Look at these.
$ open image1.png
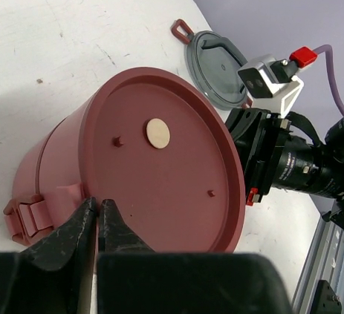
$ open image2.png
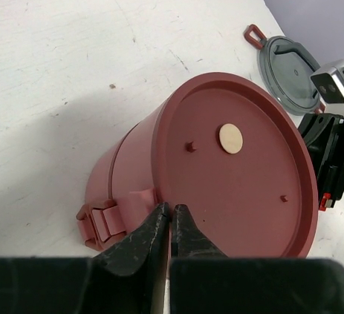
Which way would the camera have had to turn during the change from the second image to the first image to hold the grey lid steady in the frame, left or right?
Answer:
left
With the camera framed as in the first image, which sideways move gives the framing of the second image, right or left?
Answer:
left
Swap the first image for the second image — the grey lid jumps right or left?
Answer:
right
